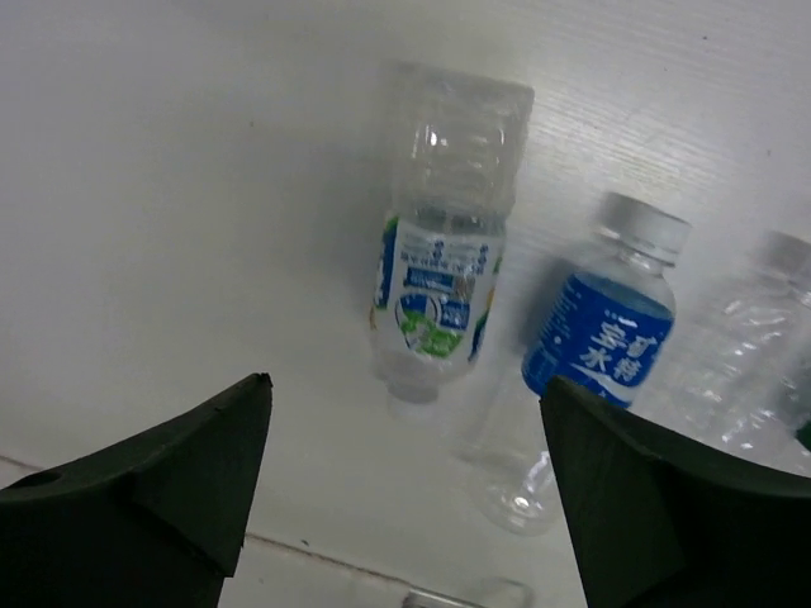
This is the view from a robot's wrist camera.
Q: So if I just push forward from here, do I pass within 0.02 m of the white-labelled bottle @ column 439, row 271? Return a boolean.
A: false
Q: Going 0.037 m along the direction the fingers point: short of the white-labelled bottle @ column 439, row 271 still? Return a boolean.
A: true
